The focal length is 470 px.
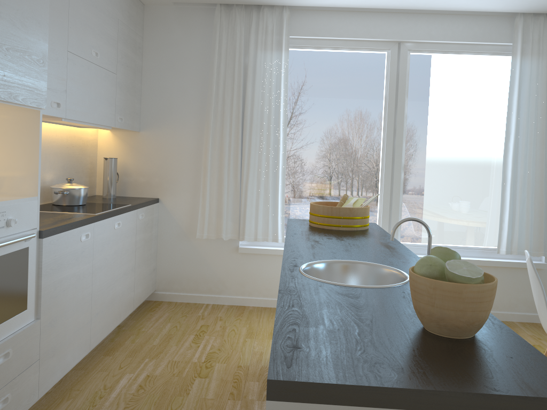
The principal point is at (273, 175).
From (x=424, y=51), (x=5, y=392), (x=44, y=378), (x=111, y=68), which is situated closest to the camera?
(x=5, y=392)

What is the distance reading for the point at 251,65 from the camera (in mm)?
4189

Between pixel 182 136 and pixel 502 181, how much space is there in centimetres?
289

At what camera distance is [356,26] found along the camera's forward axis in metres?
4.21

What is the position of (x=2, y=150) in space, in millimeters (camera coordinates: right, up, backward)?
(-1332, 120, -2323)

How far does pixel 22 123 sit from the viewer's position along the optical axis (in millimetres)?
2314

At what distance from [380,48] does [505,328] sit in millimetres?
3452

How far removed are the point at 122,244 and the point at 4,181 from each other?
4.06 feet

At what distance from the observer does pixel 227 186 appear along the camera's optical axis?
4229 millimetres

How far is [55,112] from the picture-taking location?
2.81m

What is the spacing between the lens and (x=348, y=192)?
4.36m

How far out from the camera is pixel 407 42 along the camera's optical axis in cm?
425

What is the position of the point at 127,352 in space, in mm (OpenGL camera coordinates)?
(-994, -1204, -3215)

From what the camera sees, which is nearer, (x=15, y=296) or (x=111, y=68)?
(x=15, y=296)

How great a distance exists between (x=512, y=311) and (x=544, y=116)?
1.74 meters

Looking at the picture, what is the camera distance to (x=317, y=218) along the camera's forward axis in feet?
9.48

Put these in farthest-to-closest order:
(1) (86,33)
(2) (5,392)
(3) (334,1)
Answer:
1. (3) (334,1)
2. (1) (86,33)
3. (2) (5,392)

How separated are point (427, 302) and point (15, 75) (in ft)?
6.26

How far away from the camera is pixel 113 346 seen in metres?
3.30

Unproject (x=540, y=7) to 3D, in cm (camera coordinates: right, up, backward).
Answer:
(220, 138, -389)

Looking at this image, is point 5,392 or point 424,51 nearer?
point 5,392

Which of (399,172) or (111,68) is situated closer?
(111,68)

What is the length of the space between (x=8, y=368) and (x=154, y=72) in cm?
284
